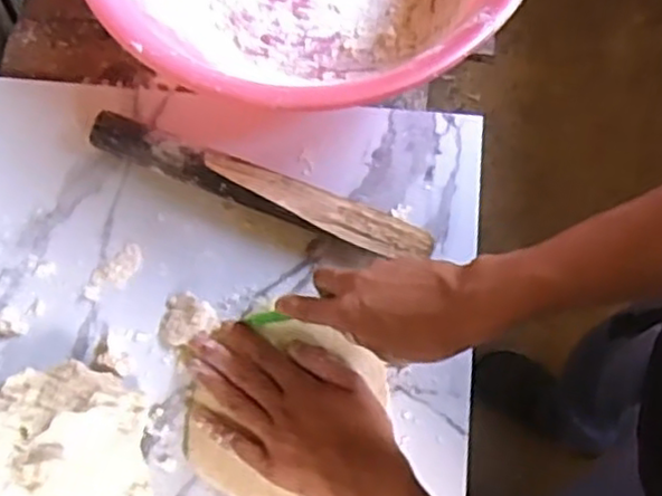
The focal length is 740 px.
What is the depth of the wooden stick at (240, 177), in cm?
62.8
